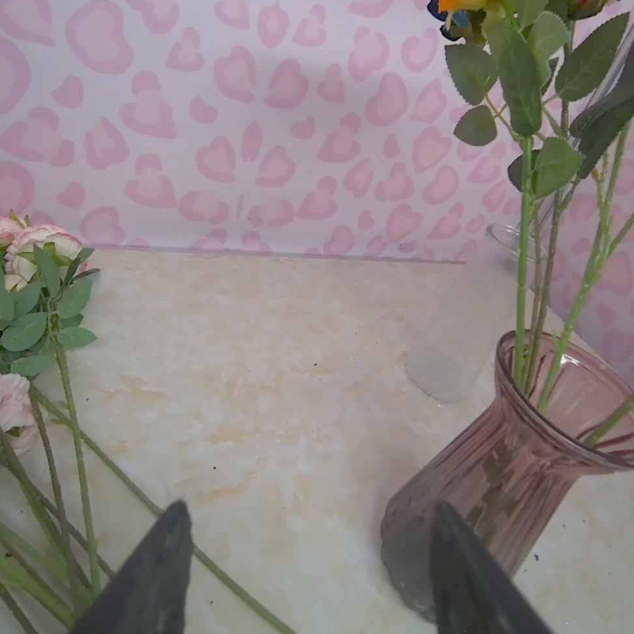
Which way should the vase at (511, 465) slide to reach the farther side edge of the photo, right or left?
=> left
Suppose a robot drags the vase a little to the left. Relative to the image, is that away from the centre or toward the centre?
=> toward the centre
